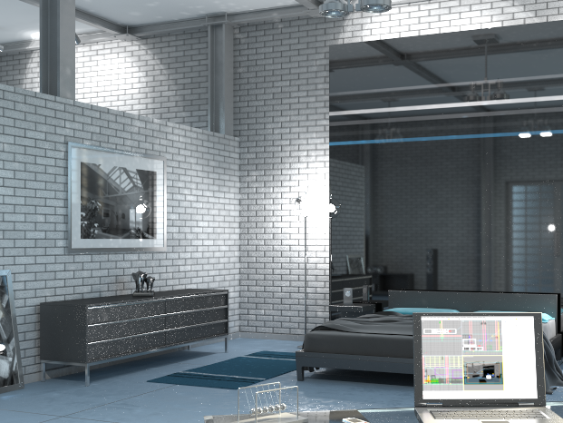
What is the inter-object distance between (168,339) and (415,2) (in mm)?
4654

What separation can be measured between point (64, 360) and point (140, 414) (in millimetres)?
1504

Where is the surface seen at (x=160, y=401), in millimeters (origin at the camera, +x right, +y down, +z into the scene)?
(-909, 1437, 6104)

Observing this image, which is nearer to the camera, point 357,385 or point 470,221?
point 357,385

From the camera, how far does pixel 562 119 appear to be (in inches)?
323

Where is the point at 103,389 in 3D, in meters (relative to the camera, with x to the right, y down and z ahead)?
(-1.45, 1.45, 6.62)

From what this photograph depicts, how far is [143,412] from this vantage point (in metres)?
5.72

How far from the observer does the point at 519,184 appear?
330 inches

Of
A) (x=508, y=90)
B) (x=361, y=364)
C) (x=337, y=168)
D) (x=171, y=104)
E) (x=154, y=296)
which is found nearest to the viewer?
(x=361, y=364)

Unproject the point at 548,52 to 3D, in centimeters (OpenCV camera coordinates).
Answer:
(279, -166, 828)

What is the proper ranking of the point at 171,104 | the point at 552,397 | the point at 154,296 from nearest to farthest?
the point at 552,397 → the point at 154,296 → the point at 171,104

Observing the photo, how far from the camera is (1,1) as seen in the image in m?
9.71

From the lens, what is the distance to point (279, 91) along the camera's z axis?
992 cm

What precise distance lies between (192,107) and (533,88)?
436 cm

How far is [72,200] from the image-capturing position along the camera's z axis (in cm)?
749

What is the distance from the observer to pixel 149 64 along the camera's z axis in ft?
35.6

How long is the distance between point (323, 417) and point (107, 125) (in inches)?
242

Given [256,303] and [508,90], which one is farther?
[256,303]

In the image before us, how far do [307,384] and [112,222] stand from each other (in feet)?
8.53

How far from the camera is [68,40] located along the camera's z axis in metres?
7.56

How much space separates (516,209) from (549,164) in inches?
22.6

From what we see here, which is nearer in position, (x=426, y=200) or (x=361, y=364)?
(x=361, y=364)

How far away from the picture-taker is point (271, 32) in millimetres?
10003
